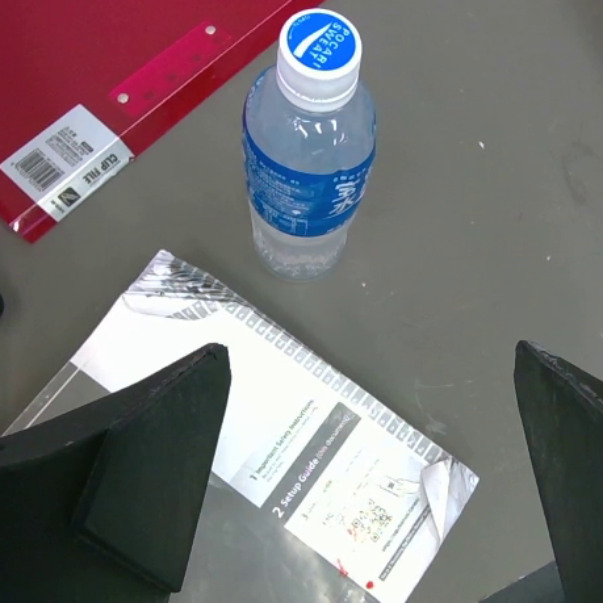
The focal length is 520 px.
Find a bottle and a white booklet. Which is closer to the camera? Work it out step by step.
Bottle: at (309, 111), depth ≈ 19.2 cm
White booklet: at (329, 464), depth ≈ 32.6 cm
Depths: 19.2 < 32.6
Closer to the camera: bottle
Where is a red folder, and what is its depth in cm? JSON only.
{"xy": [68, 71], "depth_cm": 37.2}
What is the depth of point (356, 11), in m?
0.434
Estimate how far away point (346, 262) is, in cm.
37.6
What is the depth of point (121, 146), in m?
0.362
